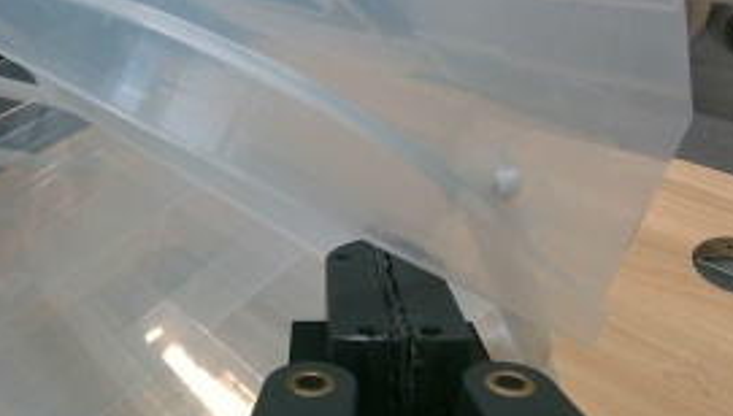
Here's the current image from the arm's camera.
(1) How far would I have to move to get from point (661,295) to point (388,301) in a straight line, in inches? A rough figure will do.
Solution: Point (388,301) lies at a distance from point (661,295) of about 12 inches.
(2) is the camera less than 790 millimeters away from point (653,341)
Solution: yes
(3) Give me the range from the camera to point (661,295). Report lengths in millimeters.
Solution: The z-distance from the camera to point (661,295) is 350 millimeters.
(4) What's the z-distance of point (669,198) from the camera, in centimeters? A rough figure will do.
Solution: Point (669,198) has a depth from the camera of 41 centimeters.
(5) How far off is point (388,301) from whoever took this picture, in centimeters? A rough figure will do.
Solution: The distance from the camera to point (388,301) is 9 centimeters.
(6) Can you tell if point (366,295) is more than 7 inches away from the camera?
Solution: no
